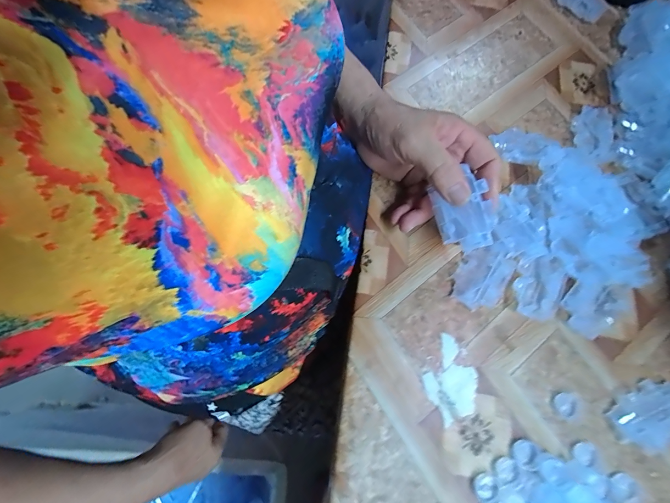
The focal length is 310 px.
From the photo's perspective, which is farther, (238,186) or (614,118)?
(614,118)

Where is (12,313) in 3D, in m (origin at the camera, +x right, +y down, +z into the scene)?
(-0.112, 0.022, 0.107)

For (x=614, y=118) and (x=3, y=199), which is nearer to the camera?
(x=3, y=199)

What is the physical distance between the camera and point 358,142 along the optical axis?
11.40 inches

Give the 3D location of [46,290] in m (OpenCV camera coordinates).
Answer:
(-0.103, 0.014, 0.109)

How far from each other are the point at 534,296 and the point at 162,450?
0.41m

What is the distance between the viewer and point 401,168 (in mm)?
298

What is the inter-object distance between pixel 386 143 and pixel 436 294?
145mm

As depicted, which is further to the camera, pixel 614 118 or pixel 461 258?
pixel 614 118

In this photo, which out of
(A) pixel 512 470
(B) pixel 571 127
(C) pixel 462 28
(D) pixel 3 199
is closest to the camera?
(D) pixel 3 199

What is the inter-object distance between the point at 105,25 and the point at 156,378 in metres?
0.24

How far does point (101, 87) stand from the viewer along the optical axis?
10.8 centimetres

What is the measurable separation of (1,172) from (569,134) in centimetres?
45.1

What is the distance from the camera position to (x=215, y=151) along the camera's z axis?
5.47 inches

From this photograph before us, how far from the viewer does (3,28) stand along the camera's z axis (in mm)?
89

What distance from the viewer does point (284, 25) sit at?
166mm

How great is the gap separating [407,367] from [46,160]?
26.7cm

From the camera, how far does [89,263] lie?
114 millimetres

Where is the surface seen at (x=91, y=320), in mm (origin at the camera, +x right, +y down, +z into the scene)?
(-99, 28, 125)

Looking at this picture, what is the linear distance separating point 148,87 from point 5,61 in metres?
0.04

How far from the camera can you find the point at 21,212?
0.10 metres

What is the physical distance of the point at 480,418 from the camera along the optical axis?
0.26 metres

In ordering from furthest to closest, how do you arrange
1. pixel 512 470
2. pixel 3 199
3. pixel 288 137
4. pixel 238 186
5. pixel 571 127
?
pixel 571 127 > pixel 512 470 > pixel 288 137 > pixel 238 186 > pixel 3 199
